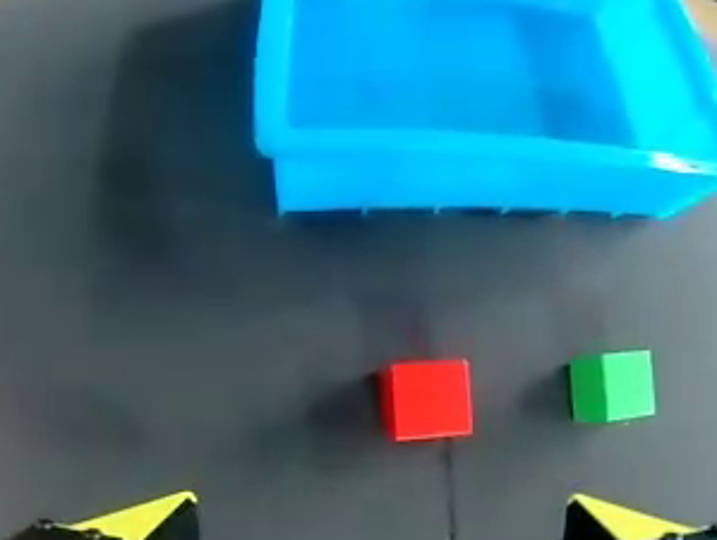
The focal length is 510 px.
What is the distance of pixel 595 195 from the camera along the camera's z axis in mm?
222

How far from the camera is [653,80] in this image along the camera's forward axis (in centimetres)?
24.7

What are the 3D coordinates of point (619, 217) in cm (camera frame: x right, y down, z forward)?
(14.3, -3.2, 25.1)

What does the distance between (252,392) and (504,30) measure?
24.9cm

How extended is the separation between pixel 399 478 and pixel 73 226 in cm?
19.2

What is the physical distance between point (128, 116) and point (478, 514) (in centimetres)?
25.9

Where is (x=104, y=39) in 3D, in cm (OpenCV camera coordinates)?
(-15.0, -13.9, 25.0)

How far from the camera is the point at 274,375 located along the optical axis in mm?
209

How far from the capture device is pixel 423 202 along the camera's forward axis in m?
0.227

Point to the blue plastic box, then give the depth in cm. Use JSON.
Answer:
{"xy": [478, 181], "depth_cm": 20.4}

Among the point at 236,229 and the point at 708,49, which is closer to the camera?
the point at 236,229

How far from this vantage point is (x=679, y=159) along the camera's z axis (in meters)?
0.182

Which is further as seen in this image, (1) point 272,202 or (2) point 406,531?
(1) point 272,202

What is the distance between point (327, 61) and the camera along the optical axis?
0.822ft

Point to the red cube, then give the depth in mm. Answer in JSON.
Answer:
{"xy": [423, 399], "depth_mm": 184}

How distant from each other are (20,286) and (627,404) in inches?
11.24

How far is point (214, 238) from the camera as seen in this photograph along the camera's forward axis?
0.730ft

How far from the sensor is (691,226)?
260 millimetres

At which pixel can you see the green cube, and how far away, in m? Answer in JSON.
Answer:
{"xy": [610, 387], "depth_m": 0.193}

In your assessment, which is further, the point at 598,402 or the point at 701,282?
the point at 701,282
